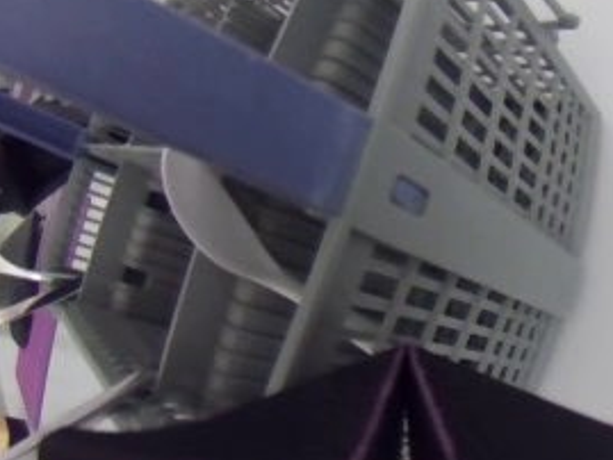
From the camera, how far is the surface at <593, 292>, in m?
0.158 m
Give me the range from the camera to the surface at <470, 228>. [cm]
10.8 cm
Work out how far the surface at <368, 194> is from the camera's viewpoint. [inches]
3.6 in
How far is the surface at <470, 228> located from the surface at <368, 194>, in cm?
3.1 cm
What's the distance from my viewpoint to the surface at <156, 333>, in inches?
9.0 in
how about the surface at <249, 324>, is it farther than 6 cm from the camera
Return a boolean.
true
